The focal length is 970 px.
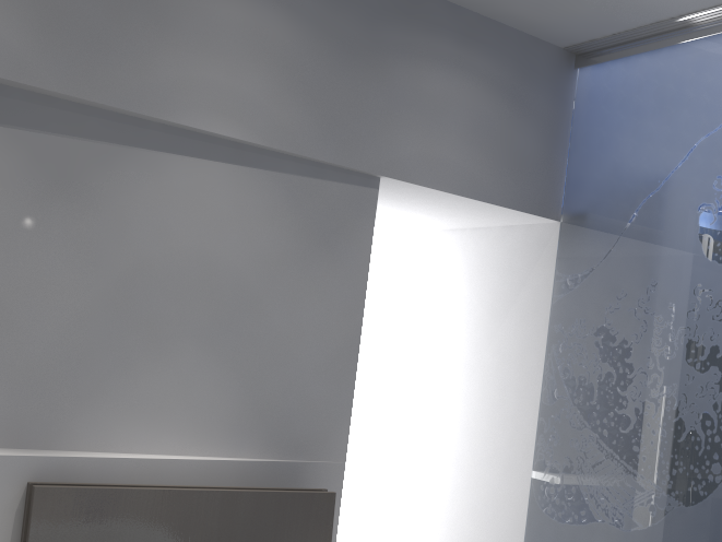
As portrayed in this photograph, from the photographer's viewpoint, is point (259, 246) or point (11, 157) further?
point (259, 246)

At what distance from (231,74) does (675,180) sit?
5.65ft

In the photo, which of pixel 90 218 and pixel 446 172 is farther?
pixel 446 172

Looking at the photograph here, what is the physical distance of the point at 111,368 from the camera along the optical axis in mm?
3192

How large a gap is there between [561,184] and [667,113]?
61 centimetres

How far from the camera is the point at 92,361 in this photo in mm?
3158

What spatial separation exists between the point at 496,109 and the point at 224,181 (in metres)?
1.27

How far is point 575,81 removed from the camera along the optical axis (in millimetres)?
4305

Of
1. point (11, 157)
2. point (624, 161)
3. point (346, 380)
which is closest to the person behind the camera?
point (11, 157)

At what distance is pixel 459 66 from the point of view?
3934 millimetres

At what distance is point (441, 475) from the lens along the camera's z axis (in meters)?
4.69

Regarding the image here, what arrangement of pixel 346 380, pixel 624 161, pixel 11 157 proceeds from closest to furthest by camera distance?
1. pixel 11 157
2. pixel 346 380
3. pixel 624 161

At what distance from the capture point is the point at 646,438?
3.64 meters

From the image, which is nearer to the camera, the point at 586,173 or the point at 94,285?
the point at 94,285

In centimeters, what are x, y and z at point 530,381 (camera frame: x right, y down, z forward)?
(75, 49, 426)

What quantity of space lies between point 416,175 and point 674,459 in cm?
146

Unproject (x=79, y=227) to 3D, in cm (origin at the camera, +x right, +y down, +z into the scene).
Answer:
(-89, -13, 314)

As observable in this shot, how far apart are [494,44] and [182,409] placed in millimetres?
1961

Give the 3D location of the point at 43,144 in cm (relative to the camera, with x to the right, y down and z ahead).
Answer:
(-98, -39, 309)

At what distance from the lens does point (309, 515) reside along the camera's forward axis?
3.32m

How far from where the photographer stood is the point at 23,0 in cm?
299

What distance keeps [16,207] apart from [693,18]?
2536mm

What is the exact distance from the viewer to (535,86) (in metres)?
4.17
